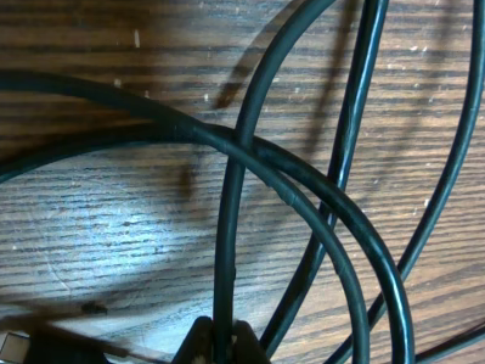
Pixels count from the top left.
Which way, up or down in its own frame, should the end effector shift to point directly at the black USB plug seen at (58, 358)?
down
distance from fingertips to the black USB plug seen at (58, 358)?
roughly 0.057 m
